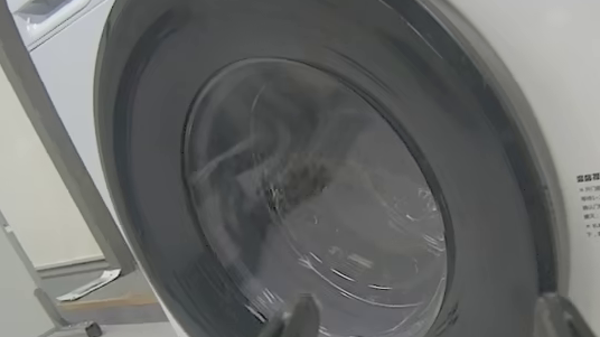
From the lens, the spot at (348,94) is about 17.9 inches away.
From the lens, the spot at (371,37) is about 15.4 inches away.
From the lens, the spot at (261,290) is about 25.4 inches away.
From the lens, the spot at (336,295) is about 22.9 inches away.
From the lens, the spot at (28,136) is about 98.8 inches away.
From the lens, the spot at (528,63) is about 13.7 inches away.
